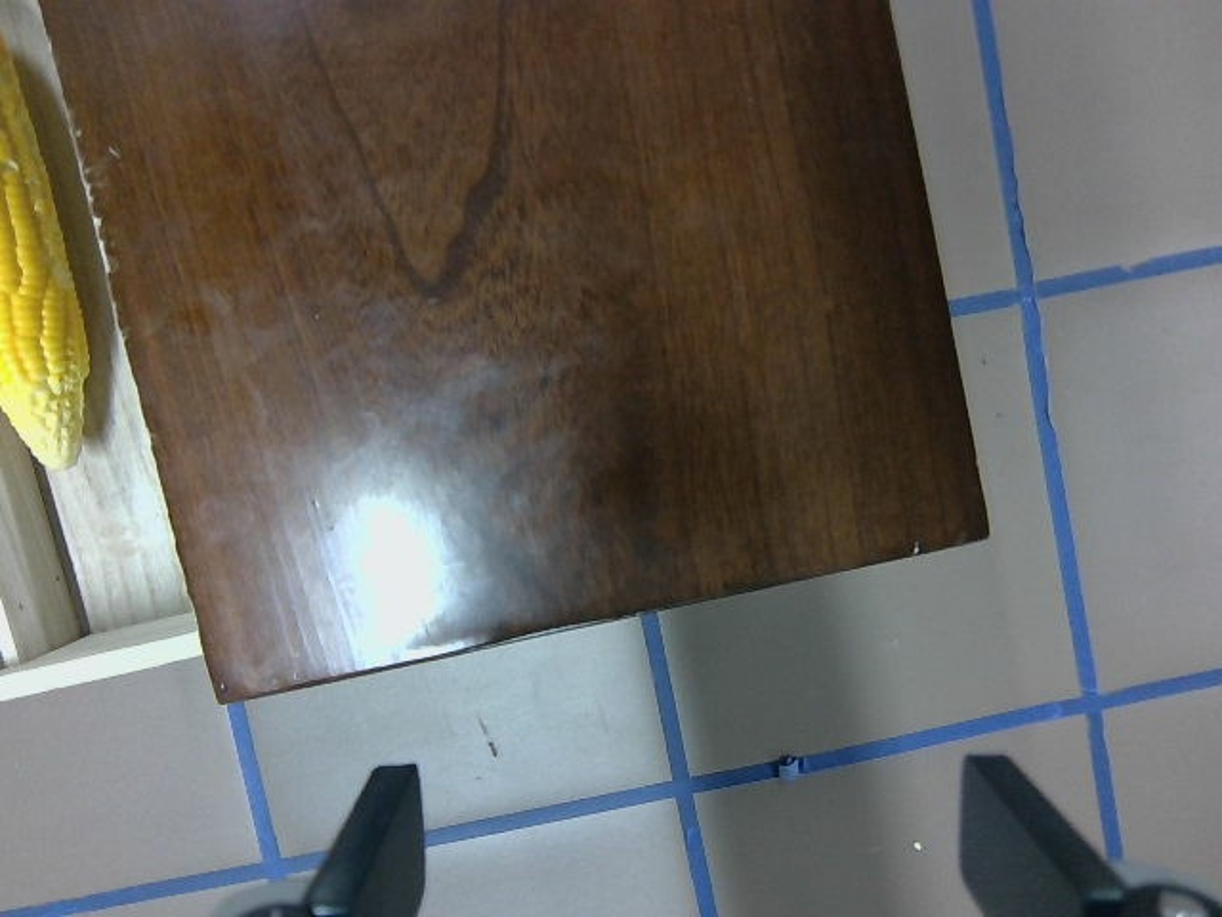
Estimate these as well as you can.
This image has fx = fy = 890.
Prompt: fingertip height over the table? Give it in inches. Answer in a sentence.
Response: The tips are 5.0 inches up.

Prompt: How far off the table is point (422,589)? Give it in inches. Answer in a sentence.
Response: Its height is 0.0 inches.

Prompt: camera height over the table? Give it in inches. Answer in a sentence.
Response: It's 11.1 inches up.

